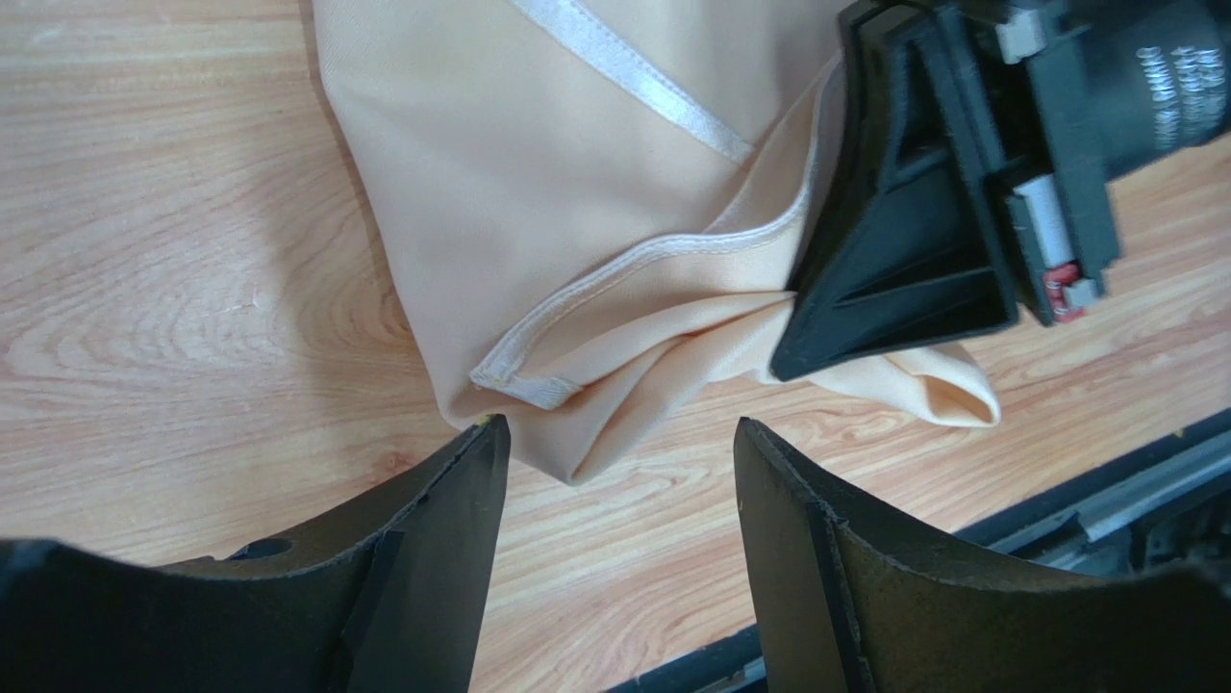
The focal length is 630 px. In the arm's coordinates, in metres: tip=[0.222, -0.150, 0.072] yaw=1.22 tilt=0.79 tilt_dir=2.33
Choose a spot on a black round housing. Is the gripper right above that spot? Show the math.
Black round housing: pixel (1164, 80)
Going straight down, the gripper lands at: (588, 409)
Offset right in the picture ≈ 0.128 m
Offset up in the picture ≈ 0.084 m
Picture right, in the arm's axes = (cos(yaw), sin(yaw)) = (cos(1.22), sin(1.22)) = (0.344, 0.939)
Picture up, in the arm's axes = (-sin(yaw), cos(yaw)) = (-0.939, 0.344)
Move = offset right × picture right + offset up × picture up = 0.128 × (0.344, 0.939) + 0.084 × (-0.939, 0.344) = (-0.035, 0.149) m
Target = tip + move = (0.222, -0.150) + (-0.035, 0.149) = (0.187, -0.001) m
Length of the move = √((-0.035)² + 0.149²) = 0.153 m
Lined up (within 0.02 m)? 0.153 ≥ 0.02, so no
